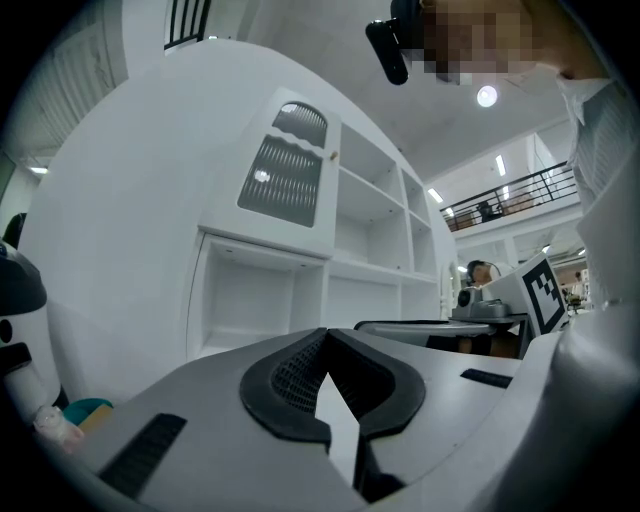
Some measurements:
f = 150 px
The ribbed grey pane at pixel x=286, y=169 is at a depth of 35.4 cm.
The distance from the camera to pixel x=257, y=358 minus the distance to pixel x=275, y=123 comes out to -29.5 cm.
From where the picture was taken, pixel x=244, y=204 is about 28.7 cm away.
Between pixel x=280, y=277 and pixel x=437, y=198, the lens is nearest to pixel x=280, y=277.
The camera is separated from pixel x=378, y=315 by 76.3 cm.
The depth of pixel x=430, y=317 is 70.3 cm.
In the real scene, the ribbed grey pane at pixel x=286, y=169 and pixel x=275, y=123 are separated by 18.2 cm, point to point.
